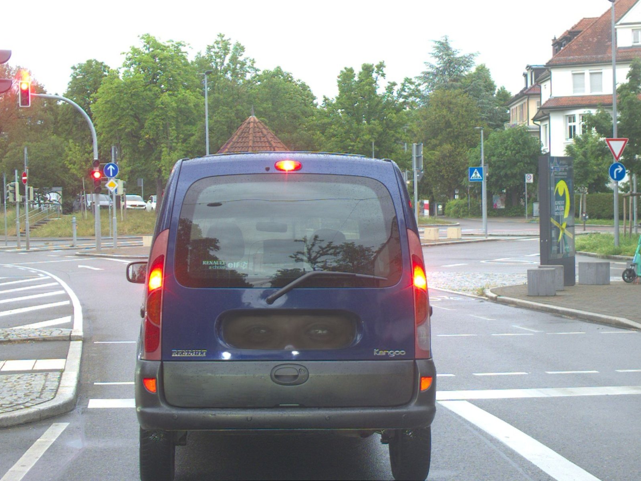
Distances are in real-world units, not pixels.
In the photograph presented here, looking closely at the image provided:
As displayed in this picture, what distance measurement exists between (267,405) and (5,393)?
175 inches

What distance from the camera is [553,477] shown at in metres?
8.03

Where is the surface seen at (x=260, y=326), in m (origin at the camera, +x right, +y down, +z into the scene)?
(-0.31, 0.44, 7.01)

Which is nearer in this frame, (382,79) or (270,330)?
(270,330)

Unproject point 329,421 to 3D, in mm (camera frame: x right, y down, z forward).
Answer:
(49, 932, 7111)

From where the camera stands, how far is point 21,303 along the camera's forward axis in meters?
25.0

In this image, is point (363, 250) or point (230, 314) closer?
point (230, 314)

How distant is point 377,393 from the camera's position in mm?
7018

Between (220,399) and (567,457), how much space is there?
2.70m

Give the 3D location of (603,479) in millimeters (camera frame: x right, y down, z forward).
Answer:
(1639, 1375, 7971)

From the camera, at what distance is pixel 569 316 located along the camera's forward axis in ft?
66.5

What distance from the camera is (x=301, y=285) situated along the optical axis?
23.3 ft

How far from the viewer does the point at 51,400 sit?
10337 mm

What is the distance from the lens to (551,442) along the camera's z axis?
9.23 meters

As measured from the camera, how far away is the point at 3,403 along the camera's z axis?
1040cm

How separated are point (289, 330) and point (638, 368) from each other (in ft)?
23.7

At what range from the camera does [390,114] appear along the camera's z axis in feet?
258

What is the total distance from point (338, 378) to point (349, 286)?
1.54 ft

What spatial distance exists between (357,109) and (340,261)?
71.6 m

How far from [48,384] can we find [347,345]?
4.87 meters

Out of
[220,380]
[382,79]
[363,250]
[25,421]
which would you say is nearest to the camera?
[220,380]

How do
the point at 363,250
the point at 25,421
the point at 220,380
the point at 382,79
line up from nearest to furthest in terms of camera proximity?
the point at 220,380
the point at 363,250
the point at 25,421
the point at 382,79

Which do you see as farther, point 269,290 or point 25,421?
point 25,421
